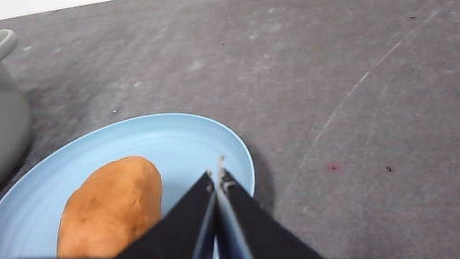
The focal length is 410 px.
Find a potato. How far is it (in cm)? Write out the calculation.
Location: (115, 206)
Opposite edges: (57, 253), (156, 171)
Size in pixels = sqrt((156 - 57)**2 + (253 - 171)**2) = 129 px
True size ~ 7.7 cm
Distance from the camera = focal length * true size / size in pixels = 410 * 7.7 / 129 = 24.5 cm
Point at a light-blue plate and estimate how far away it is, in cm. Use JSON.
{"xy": [185, 144], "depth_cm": 35.3}
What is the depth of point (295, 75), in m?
0.421
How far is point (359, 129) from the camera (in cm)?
32.8
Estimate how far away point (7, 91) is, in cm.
37.9
